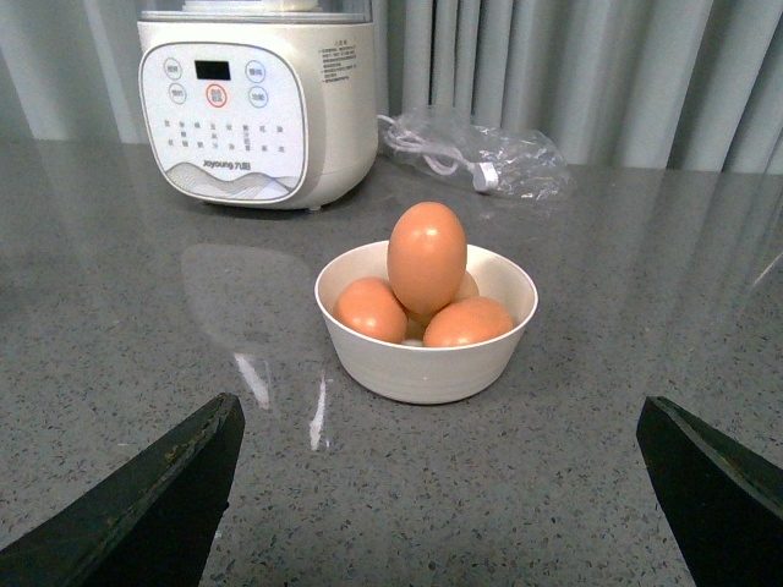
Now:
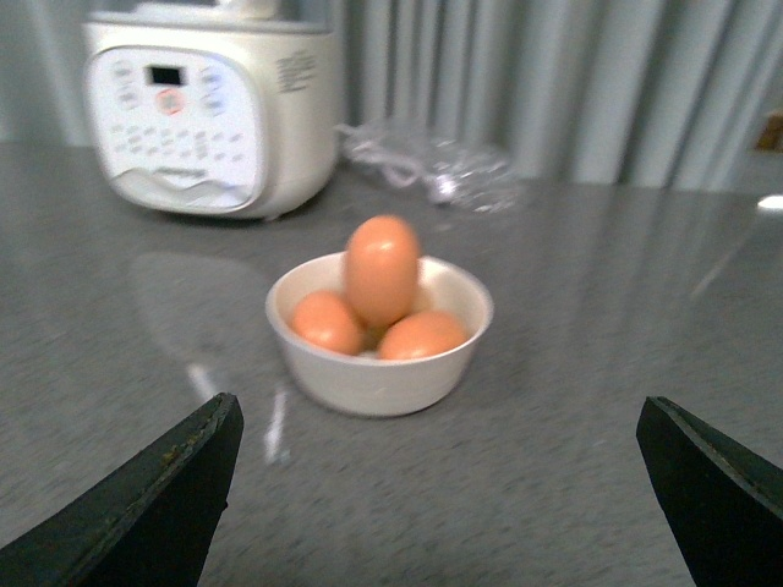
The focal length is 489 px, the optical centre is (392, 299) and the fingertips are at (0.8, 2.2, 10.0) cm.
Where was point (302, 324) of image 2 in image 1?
[347, 311]
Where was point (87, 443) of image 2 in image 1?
[145, 423]
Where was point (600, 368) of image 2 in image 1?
[652, 358]
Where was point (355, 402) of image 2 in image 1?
[400, 389]
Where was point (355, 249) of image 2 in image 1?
[399, 236]
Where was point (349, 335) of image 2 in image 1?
[393, 322]
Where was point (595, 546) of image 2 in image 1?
[650, 539]
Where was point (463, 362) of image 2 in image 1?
[509, 350]
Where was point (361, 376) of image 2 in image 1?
[406, 363]
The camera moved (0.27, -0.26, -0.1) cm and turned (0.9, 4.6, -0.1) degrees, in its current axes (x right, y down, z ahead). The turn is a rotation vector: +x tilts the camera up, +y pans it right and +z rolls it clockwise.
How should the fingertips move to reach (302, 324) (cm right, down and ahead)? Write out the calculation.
Same point in image 1: (347, 311)
Lens distortion: small
Without the rotation = (347, 311) rotated by (-0.9, -4.6, 0.1) degrees = (307, 319)
Disparity in x = 307 - 302 = 5 px, too small to triangulate
Depth by eye ≈ 26.1 cm
Right of the camera = (x - centre x) · depth / focal length = (302 - 392) · 26.1 / 489 = -4.8 cm
Down from the camera = (y - centre y) · depth / focal length = (324 - 299) · 26.1 / 489 = 1.3 cm
From the fingertips = (right, down, depth) - fingertips = (-4.8, 1.3, 26.1) - (0.8, 2.2, 10.0) = (-5.6, -0.9, 16.1) cm
Between the fingers? no
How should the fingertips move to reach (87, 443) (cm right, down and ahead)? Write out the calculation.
Same point in image 1: (145, 423)
Lens distortion: small
Without the rotation = (145, 423) rotated by (-0.9, -4.6, 0.1) degrees = (92, 437)
Disparity in y = 437 - 443 = -6 px, too small to triangulate
Depth by eye ≈ 22.7 cm
Right of the camera ≈ -14.4 cm
Down from the camera ≈ 6.8 cm
From the fingertips = (right, down, depth) - fingertips = (-14.4, 6.8, 22.7) - (0.8, 2.2, 10.0) = (-15.2, 4.6, 12.7) cm
Between the fingers? no
